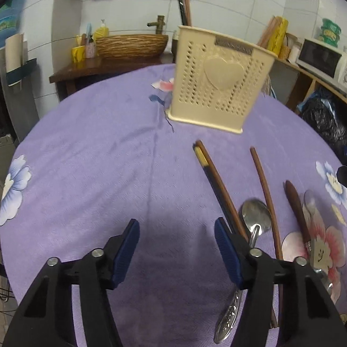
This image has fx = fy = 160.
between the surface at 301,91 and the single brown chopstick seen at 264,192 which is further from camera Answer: The surface at 301,91
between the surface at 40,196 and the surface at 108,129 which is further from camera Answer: The surface at 108,129
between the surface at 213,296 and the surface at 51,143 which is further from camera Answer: The surface at 51,143
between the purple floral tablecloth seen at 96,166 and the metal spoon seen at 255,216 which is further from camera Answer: The purple floral tablecloth
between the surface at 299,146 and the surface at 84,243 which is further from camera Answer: The surface at 299,146
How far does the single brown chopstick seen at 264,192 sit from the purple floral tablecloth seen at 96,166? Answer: ~20.6 centimeters
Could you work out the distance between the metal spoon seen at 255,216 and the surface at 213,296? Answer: ~8.9 centimeters
